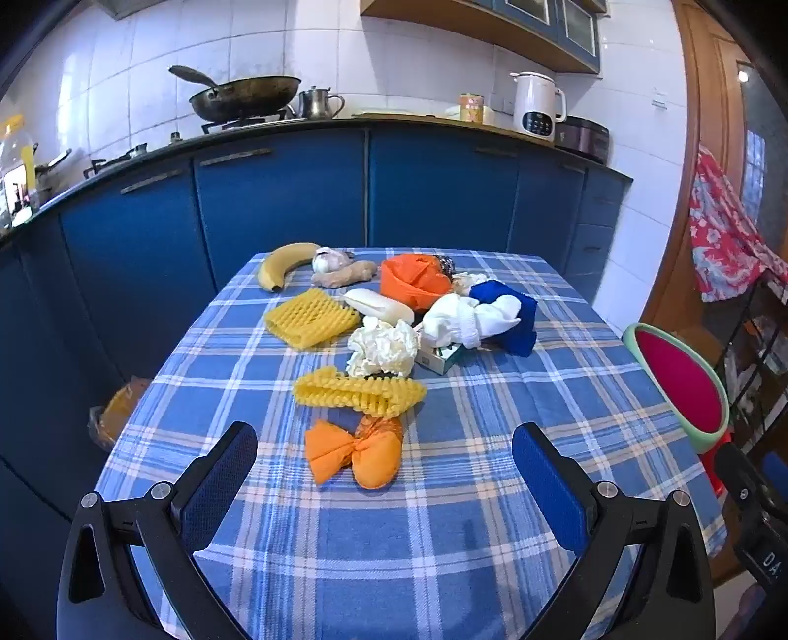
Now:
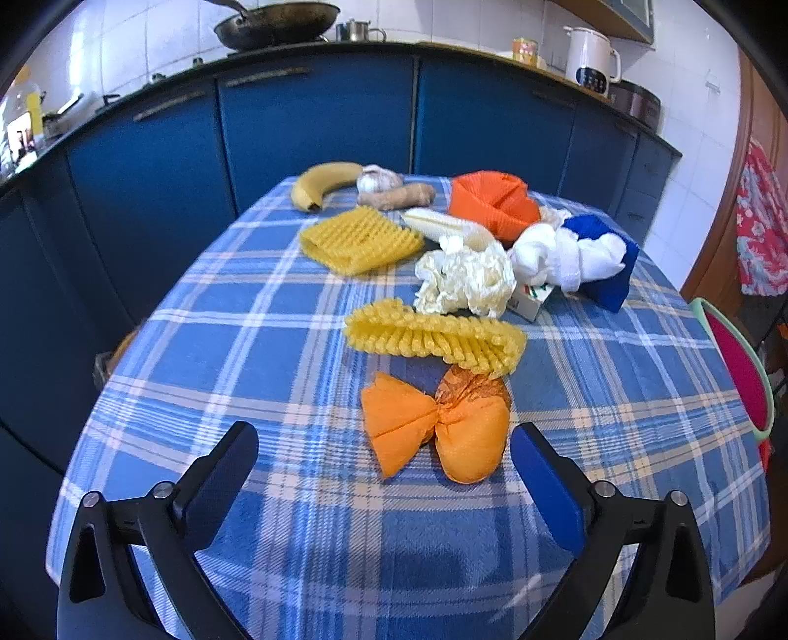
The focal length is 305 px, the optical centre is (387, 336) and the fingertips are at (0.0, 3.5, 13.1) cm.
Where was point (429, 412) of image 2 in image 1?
[346, 444]
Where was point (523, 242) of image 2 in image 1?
[429, 314]
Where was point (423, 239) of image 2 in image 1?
[358, 315]
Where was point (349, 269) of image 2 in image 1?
[300, 345]
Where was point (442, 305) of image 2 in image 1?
[365, 369]
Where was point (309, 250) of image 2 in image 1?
[272, 329]
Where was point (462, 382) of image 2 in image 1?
[370, 423]
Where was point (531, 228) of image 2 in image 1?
[441, 298]
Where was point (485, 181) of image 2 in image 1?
[405, 263]
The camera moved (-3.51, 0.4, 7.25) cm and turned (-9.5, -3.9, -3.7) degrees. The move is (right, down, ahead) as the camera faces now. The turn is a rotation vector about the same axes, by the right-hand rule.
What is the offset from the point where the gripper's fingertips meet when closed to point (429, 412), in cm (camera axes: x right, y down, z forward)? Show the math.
In image 1: (346, 444)
Lens distortion: small
With the camera's turn undone = (346, 444) rotated by (9.5, 3.9, 3.7) degrees = (363, 387)
Disparity in x = 363 − 429 = -66 px
Pixels from centre = 363 − 387 = -24 px
Depth = (focal length × move right − pixels from centre × move ahead) / disparity = (305 × (-3.51) − (-24) × 7.25) / (-66) = (-1070.55 − (-174)) / (-66) = -896.55 / (-66) = 13.6 cm
Right of the camera = (x − centre x) × depth / focal length = (429 − 387) × 13.6 / 305 = 1.9 cm
Down from the camera = (y − centre y) × depth / focal length = (412 − 336) × 13.6 / 305 = 3.4 cm
Offset = (right, down, depth) − fingertips = (1.9, 3.4, 13.6) − (0.0, 3.5, 13.1) = (1.9, -0.1, 0.5) cm
Between the fingers? yes
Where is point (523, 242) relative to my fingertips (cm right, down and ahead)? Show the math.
In image 1: (429, 314)
Lens distortion: too large to triangulate
Estimated depth ≈ 18.5 cm
Right of the camera ≈ 9.2 cm
Down from the camera ≈ -6.3 cm
Offset = (right, down, depth) − fingertips = (9.2, -6.3, 18.5) − (0.0, 3.5, 13.1) = (9.2, -9.8, 5.4) cm
Between the fingers? no
